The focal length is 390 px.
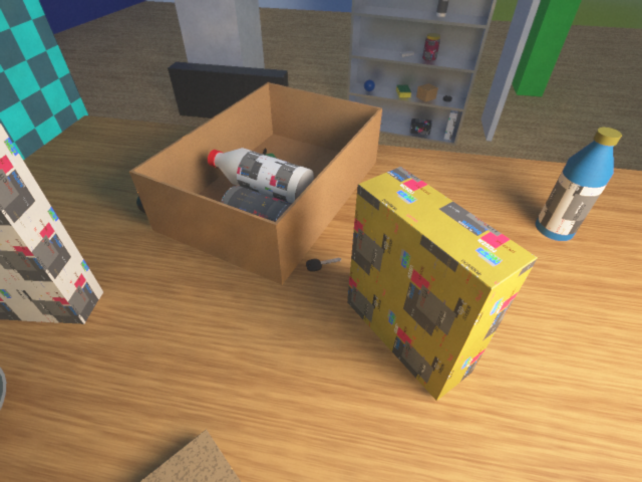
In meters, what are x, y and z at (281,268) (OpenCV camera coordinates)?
(-0.057, 0.040, 0.556)

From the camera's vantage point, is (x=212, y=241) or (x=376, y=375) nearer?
(x=376, y=375)

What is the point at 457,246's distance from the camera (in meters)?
0.344

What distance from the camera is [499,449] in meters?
0.416

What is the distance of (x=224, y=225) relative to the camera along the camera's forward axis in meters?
0.552

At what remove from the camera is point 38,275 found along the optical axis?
457mm

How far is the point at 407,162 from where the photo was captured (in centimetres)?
82.3

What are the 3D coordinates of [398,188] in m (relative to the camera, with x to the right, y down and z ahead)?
(0.082, -0.055, 0.406)

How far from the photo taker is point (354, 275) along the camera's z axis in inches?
19.75

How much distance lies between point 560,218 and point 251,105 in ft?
1.986

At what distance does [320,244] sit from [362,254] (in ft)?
0.612

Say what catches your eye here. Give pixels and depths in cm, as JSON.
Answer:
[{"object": "key", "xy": [318, 264], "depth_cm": 60.5}, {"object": "bottle", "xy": [262, 173], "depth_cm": 61.6}, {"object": "box", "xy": [430, 277], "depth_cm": 37.0}]

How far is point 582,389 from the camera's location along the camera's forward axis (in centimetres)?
46.5

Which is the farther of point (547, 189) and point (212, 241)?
point (547, 189)

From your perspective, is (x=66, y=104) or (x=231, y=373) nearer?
(x=231, y=373)

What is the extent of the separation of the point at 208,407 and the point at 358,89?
2.213 meters

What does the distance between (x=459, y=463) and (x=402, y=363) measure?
121 mm

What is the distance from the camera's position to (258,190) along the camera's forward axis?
634 mm
